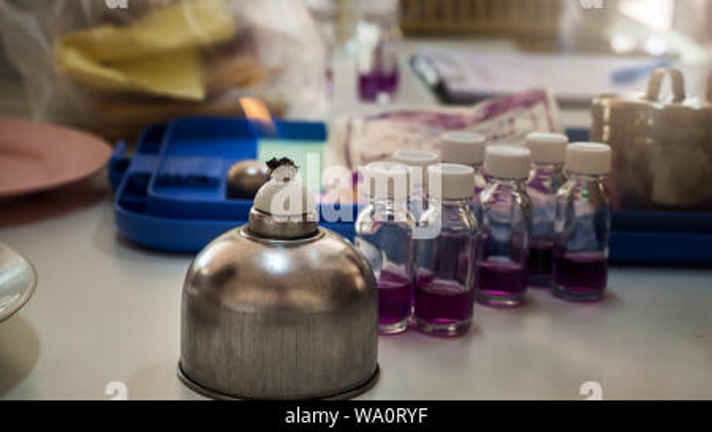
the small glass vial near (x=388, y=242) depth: 28.6 inches
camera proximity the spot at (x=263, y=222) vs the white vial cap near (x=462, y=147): the spot at (x=263, y=222)
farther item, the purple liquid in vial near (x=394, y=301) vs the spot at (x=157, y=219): the spot at (x=157, y=219)
